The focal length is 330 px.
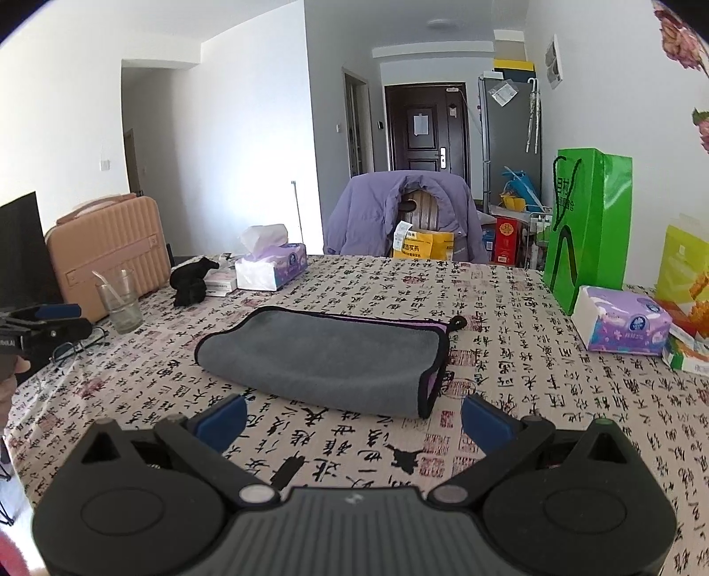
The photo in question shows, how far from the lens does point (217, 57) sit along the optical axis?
7.985 feet

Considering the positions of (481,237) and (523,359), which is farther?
(481,237)

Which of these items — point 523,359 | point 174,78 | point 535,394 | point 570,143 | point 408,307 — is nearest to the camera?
point 535,394

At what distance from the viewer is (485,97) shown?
2.325 metres

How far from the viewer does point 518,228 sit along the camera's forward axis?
1.764 m

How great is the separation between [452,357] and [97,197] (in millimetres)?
3045

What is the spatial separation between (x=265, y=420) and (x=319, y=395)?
6.3 centimetres

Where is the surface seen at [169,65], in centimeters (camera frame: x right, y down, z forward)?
(-200.2, -272.8, 230.4)

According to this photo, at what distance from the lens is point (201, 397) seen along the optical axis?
1.173ft

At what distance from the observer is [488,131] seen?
249.5 cm

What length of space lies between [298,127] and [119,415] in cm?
296.1

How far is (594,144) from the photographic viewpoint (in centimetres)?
106.0

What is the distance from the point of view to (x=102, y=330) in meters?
0.537

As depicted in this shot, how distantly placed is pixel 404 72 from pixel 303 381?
5103mm

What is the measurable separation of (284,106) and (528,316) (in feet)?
9.821

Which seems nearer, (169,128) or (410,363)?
(410,363)

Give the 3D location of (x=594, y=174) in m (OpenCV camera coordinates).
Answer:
(0.352, -0.213, 0.356)

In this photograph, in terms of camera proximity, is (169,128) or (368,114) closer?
(169,128)

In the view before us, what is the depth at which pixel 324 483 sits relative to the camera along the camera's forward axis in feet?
0.818

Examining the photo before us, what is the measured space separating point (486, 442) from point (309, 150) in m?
3.067

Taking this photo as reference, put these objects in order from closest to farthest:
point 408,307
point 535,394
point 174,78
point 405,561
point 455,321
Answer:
point 405,561 < point 535,394 < point 455,321 < point 408,307 < point 174,78

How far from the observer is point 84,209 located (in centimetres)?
51.2

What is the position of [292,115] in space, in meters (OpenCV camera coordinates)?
(-0.582, -1.866, 2.563)
